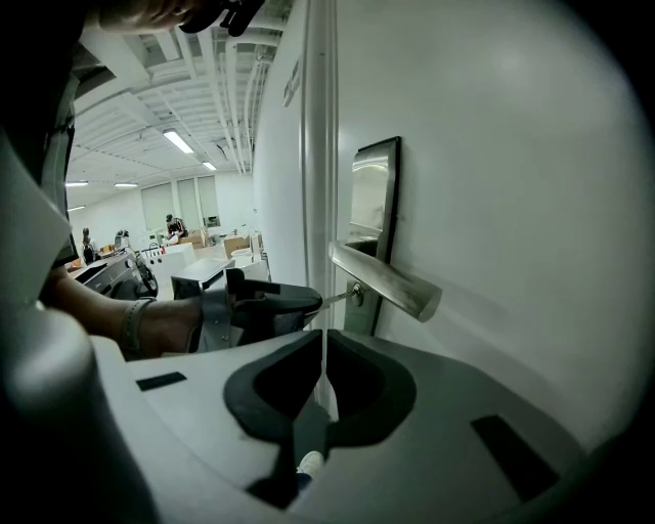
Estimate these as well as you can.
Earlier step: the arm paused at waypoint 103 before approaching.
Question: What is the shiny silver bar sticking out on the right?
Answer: It is a lever door handle.

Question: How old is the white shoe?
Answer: The photo doesn't show how old the shoe is, so I can't tell.

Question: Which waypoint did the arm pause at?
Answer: The arm paused at waypoint 103.

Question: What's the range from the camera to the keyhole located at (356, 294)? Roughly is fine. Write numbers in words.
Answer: Nine inches.

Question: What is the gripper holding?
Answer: It appears to be holding a thin metal key at the lock.

